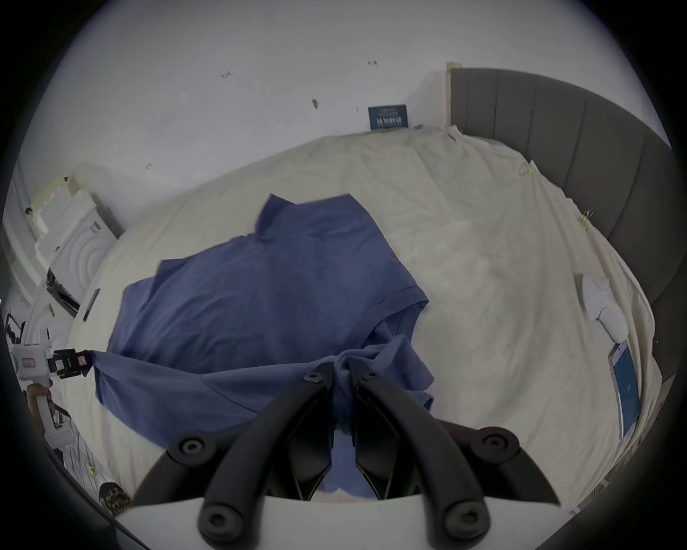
> Who is nearer to the camera, the point at <393, 234> or the point at <235, 206>?
The point at <393, 234>
> Who is nearer to the camera, the point at <429, 125> or the point at <373, 150>?
The point at <373, 150>
> Who is nearer to the camera, the point at <445, 315> or the point at <308, 140>?
The point at <445, 315>
> what depth is the point at <268, 273> at
273 millimeters
